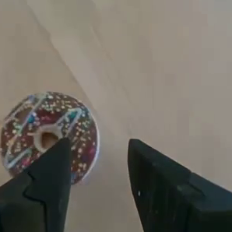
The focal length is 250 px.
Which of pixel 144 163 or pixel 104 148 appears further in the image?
pixel 104 148

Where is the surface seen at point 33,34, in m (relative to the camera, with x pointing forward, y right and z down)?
(0.141, -0.049, -0.048)

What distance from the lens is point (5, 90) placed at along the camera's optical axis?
13.1 centimetres

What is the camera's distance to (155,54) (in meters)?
0.15

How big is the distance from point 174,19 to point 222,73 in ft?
0.14

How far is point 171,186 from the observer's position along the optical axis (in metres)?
0.07

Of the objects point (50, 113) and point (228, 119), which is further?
point (228, 119)

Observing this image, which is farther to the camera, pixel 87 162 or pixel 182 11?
pixel 182 11

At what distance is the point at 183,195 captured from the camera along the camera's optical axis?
0.07 m

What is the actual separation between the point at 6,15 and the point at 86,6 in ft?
0.16

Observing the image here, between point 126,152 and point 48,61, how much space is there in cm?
6.7

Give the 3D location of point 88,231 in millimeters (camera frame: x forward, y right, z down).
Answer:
(126, -14, 58)

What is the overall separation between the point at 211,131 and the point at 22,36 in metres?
0.12

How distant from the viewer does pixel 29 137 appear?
0.378ft

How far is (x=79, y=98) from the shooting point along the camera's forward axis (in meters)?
0.14

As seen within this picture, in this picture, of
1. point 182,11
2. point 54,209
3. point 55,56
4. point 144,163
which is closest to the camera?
point 54,209

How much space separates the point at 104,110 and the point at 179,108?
0.04 metres

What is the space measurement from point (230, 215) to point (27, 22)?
0.453 feet

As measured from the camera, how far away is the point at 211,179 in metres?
0.14

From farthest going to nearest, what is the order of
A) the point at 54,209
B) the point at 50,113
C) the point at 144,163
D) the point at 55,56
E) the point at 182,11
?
the point at 182,11 → the point at 55,56 → the point at 50,113 → the point at 144,163 → the point at 54,209

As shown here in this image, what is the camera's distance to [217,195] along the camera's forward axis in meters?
0.07

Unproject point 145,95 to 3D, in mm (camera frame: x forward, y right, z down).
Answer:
(146, 16, -12)

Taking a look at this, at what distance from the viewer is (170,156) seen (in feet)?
0.47
